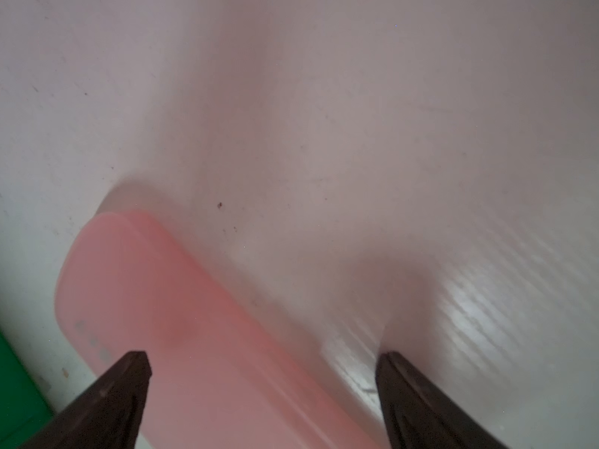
- farther from camera: the point at (46, 295) or the point at (474, 253)? Reply in plain English.
- The point at (46, 295) is further away.
- farther from camera: the point at (197, 402) or the point at (566, 350)? Reply in plain English.
- The point at (197, 402) is further away.
- Along the viewing direction, how far away is the point at (260, 89)? Reply in plain English.
- It's roughly 9.9 centimeters from the lens.
- Need depth of the point at (292, 399) from the camera. Reply in plain English.
- Approximately 11.3 centimeters.
- So how far away from us is the point at (233, 157) in this picture? Reply in plain English.
- 10.4 centimeters or so.
